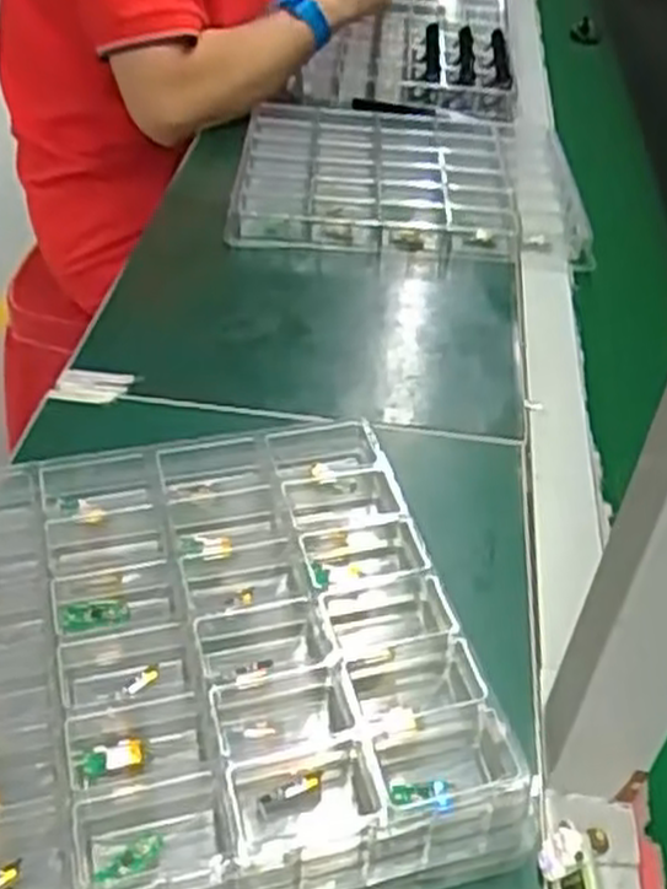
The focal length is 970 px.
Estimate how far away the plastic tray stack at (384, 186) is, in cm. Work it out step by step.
Edge pixels: (231, 190), (586, 213)
True span ≈ 31.0 cm
Span in the image = √((586 − 231)² + (213 − 190)²) = 356 px
Distance = focal length × true span / span in the image = 970 × 31.0 / 356 = 84.5 cm
